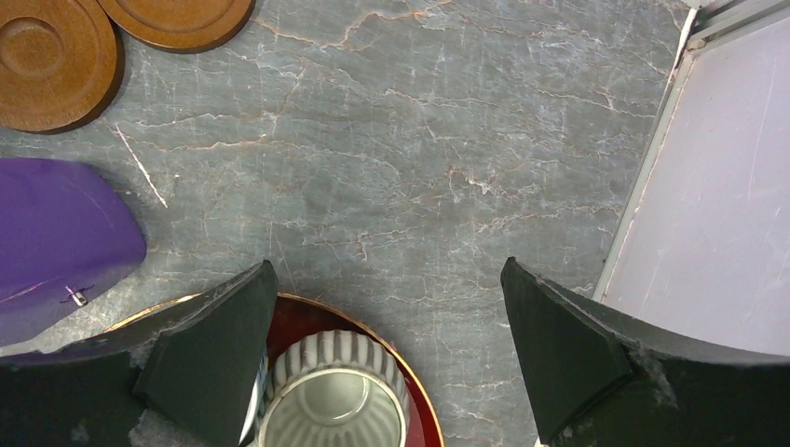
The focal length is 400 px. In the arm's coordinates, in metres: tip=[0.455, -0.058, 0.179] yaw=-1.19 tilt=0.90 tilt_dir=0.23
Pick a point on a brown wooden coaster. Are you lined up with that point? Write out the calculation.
Brown wooden coaster: at (61, 48)
Spot straight below the gripper: (351, 246)
Error right in the image ≈ -0.197 m
Error up in the image ≈ 0.138 m
Image right, in the arm's axes = (cos(yaw), sin(yaw)) = (cos(-1.19), sin(-1.19)) = (0.372, -0.928)
Image up, in the arm's axes = (-sin(yaw), cos(yaw)) = (0.928, 0.372)
Move = error right * image right + error up * image up = -0.197 * (0.372, -0.928) + 0.138 * (0.928, 0.372) = (0.055, 0.234) m
Target = tip + move = (0.455, -0.058) + (0.055, 0.234) = (0.510, 0.176) m
Distance to move = sqrt(0.055^2 + 0.234^2) = 0.240 m
Lined up (within 0.02 m)? 0.240 >= 0.02, so no
